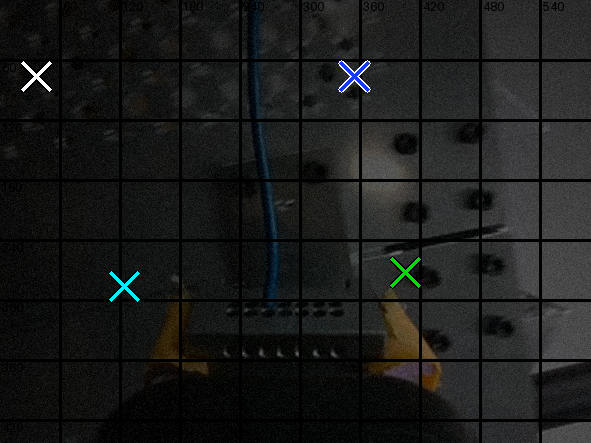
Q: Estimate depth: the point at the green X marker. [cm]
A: The camera sees the point at the green X marker at a depth of 25.2 cm.
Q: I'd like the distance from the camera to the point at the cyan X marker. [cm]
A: The z-distance from the camera to the point at the cyan X marker is 23.3 cm.
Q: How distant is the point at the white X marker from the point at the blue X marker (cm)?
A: The point at the blue X marker and the point at the white X marker are 12.9 cm apart.
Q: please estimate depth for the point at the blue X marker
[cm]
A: The point at the blue X marker is at a depth of 23.9 cm.
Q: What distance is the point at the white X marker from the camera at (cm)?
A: The range from the camera to the point at the white X marker is 21.8 cm.
